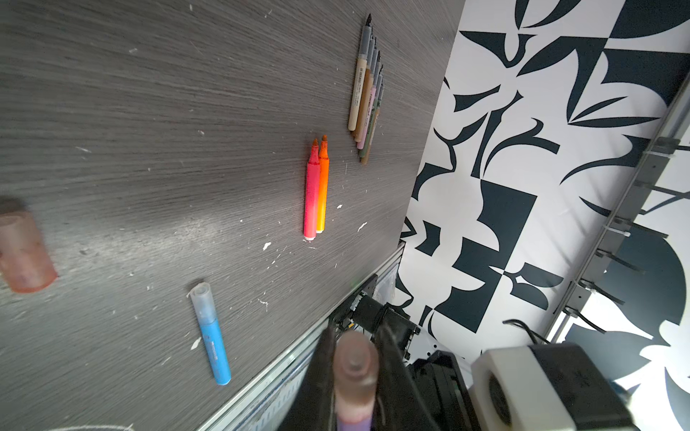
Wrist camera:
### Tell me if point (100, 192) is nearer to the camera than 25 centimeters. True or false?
True.

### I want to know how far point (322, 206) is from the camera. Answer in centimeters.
~30.6 centimeters.

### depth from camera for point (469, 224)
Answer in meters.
~0.689 meters.

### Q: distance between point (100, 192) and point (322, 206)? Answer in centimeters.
~19.9 centimeters.

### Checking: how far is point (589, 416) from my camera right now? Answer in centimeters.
~8.6 centimeters.

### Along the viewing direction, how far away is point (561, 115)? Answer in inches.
~21.6 inches.

